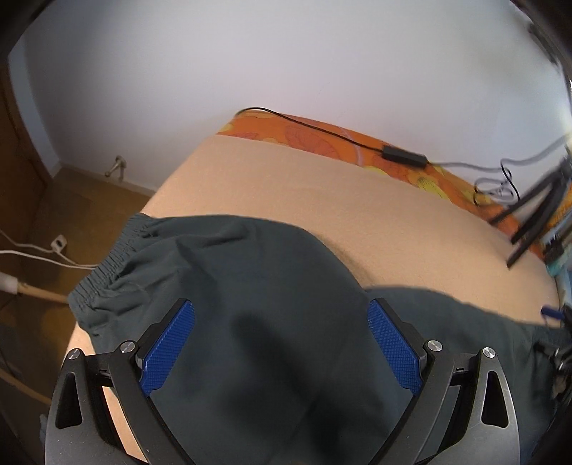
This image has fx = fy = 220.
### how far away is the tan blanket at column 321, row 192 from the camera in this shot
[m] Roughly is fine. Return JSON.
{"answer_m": 0.20}

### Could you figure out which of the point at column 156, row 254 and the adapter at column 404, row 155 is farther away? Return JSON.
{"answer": "adapter at column 404, row 155"}

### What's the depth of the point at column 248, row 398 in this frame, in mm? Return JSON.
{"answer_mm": 95}

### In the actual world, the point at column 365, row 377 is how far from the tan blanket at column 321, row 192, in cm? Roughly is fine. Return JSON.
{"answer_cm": 16}

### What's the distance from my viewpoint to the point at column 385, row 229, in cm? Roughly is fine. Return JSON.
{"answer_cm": 18}

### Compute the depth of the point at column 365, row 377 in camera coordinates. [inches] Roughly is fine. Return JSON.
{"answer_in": 4}

